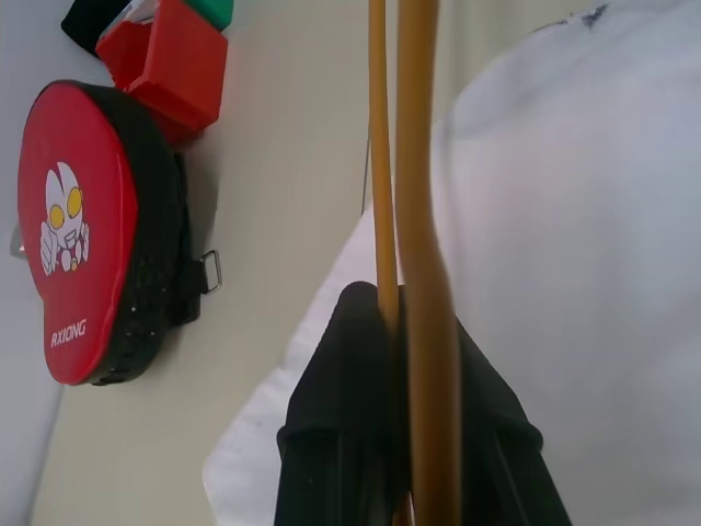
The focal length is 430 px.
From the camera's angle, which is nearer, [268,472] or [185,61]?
[268,472]

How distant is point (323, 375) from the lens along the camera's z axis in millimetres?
66

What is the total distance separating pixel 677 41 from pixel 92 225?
35.6 centimetres

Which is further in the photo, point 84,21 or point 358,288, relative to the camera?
point 84,21

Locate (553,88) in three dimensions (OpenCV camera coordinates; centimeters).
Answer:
(8.6, -7.4, 18.1)

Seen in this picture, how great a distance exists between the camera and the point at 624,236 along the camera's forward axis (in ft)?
0.49

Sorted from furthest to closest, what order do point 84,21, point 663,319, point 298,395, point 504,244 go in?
point 84,21 → point 504,244 → point 663,319 → point 298,395

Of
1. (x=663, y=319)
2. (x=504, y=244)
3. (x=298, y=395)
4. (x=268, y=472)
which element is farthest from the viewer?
(x=268, y=472)

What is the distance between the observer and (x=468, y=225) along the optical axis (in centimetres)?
18.9

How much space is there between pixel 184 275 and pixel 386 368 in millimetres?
317

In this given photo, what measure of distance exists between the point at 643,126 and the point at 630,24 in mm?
51

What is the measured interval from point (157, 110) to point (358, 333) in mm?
410

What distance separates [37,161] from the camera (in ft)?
1.22

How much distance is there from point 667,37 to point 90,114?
0.35 m

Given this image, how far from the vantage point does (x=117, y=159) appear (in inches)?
11.98

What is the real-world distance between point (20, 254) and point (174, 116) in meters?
0.22

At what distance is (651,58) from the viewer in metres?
0.16

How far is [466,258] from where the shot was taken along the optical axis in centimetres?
18.7

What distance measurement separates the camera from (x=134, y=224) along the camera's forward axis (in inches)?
12.06

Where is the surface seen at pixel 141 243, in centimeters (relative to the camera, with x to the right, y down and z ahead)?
(-15.0, -1.5, 31.1)

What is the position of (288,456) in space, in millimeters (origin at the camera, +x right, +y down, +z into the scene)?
(-9, 27, 60)

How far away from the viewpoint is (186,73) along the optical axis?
40.6 cm

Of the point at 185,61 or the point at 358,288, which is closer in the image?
the point at 358,288
